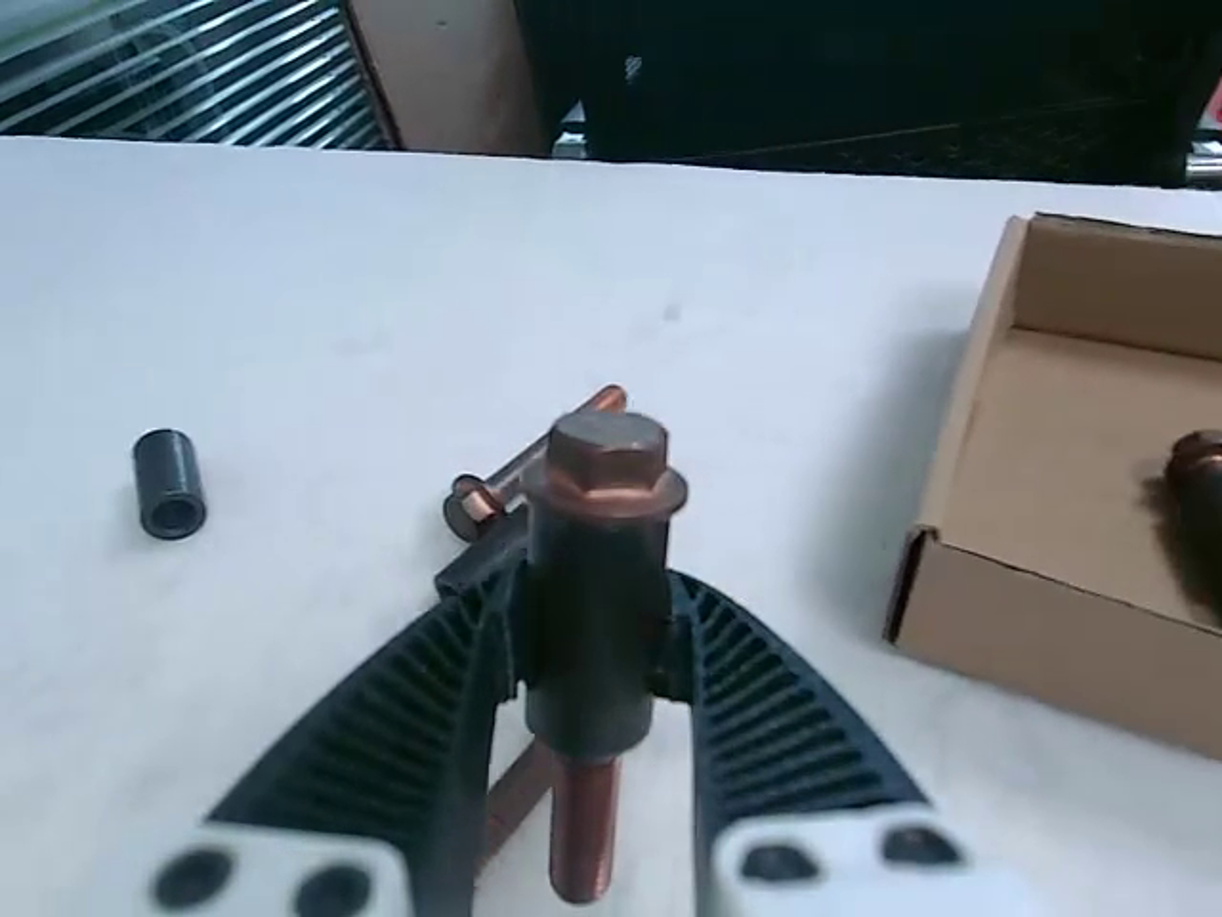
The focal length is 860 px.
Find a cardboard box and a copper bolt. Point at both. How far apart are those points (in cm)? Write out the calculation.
Cardboard box: pixel (1041, 587), depth ≈ 17.6 cm
Copper bolt: pixel (583, 793), depth ≈ 13.5 cm
Gap in the image plane ≈ 9.5 cm
Depth gap = 17.6 − 13.5 = 4.1 cm
Straight-line distance = √(gap in the image plane² + depth gap²) = √(9.5² + 4.1²) = 10.3 cm
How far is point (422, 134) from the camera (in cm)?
122.5
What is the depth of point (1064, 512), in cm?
24.7
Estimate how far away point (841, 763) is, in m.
0.091
